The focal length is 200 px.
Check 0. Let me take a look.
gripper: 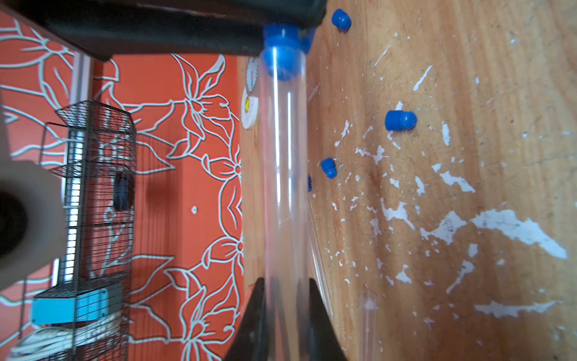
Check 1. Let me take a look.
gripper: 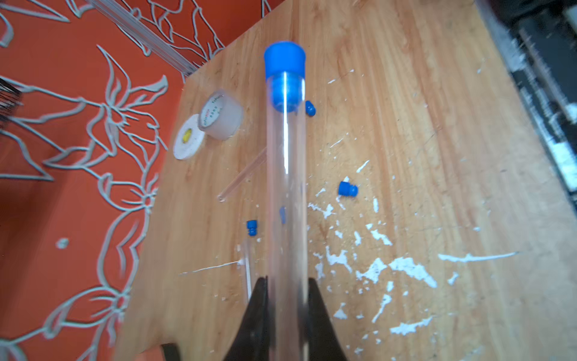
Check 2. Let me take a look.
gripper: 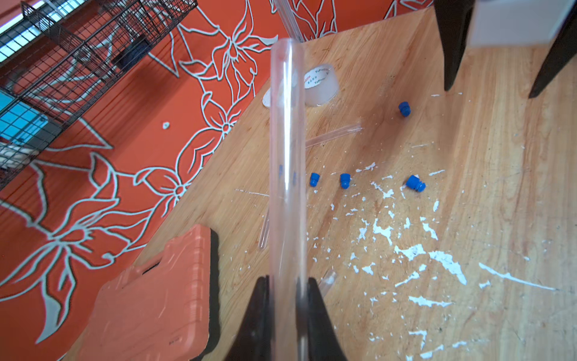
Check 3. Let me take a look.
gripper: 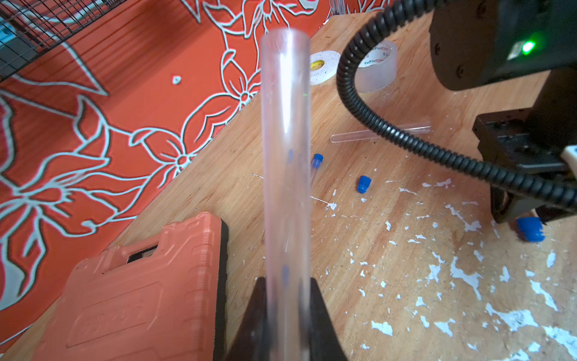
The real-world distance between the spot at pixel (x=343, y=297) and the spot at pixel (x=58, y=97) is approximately 52 cm.
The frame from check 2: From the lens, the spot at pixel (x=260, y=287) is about 8 cm away.
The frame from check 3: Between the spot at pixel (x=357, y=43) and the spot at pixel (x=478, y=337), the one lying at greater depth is the spot at pixel (x=478, y=337).
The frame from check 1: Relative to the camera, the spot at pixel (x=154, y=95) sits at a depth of 65 cm.
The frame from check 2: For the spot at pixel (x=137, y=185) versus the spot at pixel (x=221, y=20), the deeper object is the spot at pixel (x=221, y=20).
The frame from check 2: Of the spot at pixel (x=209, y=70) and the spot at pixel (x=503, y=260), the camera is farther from the spot at pixel (x=209, y=70).
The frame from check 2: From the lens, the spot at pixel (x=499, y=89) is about 30 cm away.
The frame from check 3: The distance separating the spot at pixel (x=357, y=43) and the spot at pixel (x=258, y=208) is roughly 29 cm.
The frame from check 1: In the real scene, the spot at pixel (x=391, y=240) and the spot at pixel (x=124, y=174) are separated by 64 cm, point to point.
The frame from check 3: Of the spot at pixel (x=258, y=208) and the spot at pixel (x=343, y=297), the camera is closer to the spot at pixel (x=343, y=297).
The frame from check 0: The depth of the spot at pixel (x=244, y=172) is 61 cm.
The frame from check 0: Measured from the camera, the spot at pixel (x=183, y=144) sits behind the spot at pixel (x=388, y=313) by 43 cm.
